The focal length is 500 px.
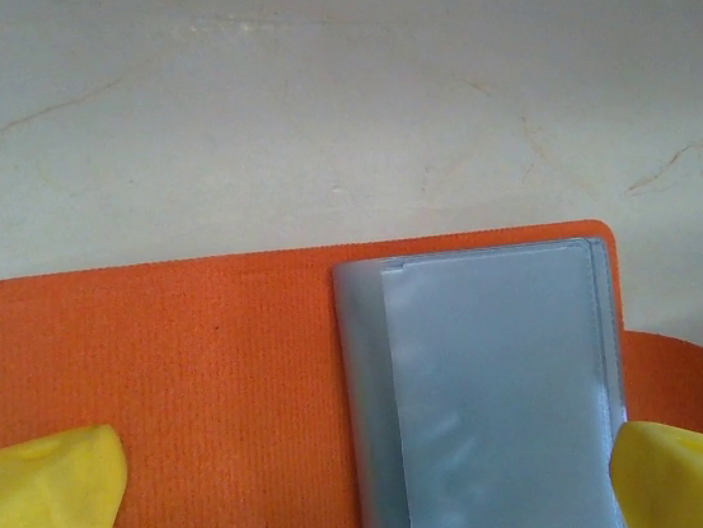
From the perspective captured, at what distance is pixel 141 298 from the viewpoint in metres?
0.11

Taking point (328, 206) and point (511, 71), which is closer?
point (328, 206)

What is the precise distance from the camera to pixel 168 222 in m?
0.11

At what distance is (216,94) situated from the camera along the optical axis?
115 millimetres

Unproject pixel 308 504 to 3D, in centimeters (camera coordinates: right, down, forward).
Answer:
(-1.0, 5.5, 11.4)

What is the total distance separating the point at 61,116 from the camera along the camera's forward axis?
0.10 m

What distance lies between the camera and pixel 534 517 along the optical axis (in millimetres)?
122

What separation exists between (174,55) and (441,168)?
71mm

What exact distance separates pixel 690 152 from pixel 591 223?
0.178ft

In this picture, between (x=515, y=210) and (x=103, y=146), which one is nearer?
(x=103, y=146)

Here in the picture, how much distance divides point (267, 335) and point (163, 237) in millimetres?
31

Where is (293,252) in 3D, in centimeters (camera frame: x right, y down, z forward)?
(-1.4, -0.3, 11.8)

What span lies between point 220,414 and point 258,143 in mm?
62

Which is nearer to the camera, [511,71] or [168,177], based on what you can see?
[168,177]

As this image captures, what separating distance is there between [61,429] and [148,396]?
0.02 m

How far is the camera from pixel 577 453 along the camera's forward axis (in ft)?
0.41

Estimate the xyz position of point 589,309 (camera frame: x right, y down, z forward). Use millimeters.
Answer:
(62, 12, 129)

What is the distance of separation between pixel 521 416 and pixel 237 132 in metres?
0.10

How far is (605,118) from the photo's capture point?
156mm

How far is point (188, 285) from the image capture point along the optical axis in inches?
4.29

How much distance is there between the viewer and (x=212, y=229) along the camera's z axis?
0.11 meters
